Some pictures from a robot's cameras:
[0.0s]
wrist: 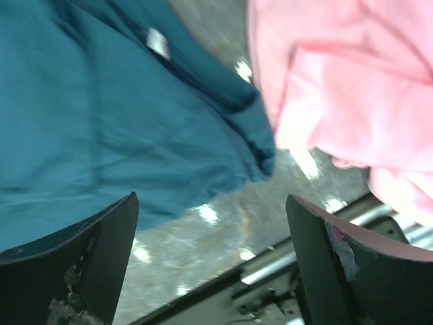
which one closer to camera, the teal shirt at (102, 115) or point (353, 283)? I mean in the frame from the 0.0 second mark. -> point (353, 283)
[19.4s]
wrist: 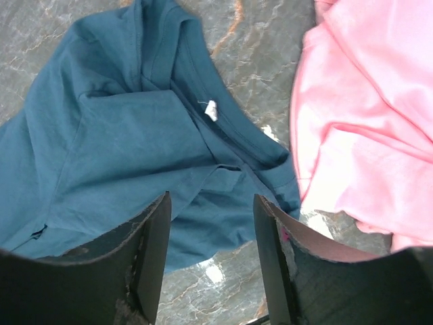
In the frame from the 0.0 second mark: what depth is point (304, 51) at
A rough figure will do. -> 195 mm or so.
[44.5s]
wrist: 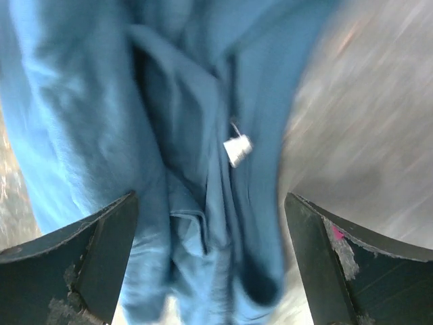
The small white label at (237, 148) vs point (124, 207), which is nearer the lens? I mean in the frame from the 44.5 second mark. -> Point (124, 207) is nearer.
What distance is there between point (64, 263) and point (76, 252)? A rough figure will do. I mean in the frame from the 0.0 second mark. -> About 6 mm, straight-line.
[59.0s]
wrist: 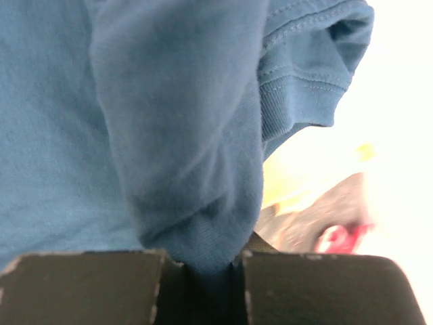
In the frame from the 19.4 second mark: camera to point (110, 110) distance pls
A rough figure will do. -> 241 mm.
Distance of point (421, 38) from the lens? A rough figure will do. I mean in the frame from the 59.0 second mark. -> Close to 309 mm.
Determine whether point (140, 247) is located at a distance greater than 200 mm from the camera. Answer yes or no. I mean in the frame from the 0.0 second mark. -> yes
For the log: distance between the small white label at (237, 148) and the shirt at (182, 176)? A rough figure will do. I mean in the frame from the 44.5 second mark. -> They're about 39 mm apart.
